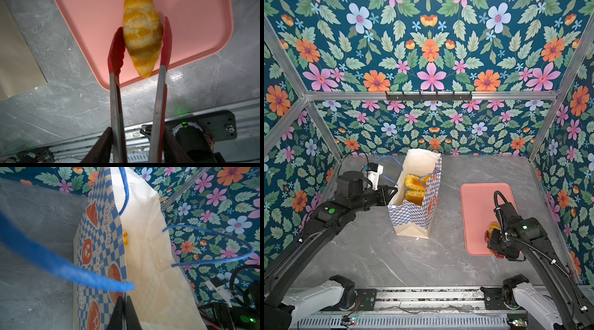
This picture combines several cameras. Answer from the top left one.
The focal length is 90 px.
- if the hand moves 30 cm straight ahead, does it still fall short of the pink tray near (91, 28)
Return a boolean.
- false
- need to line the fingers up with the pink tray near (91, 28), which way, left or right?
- left
